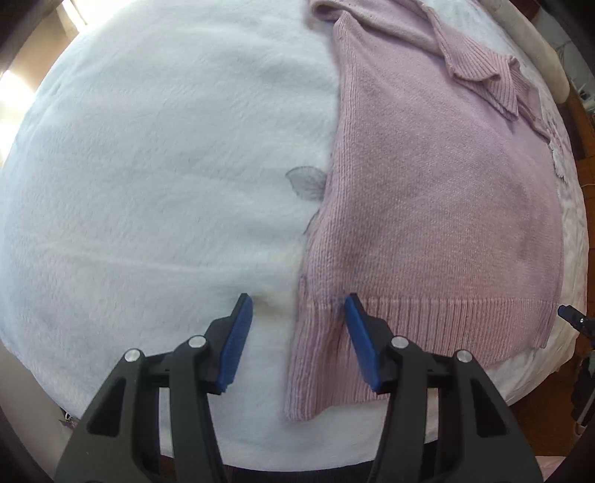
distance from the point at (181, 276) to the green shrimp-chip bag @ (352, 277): Not in frame.
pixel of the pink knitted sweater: (427, 204)
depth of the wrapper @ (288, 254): Wrapper not visible.
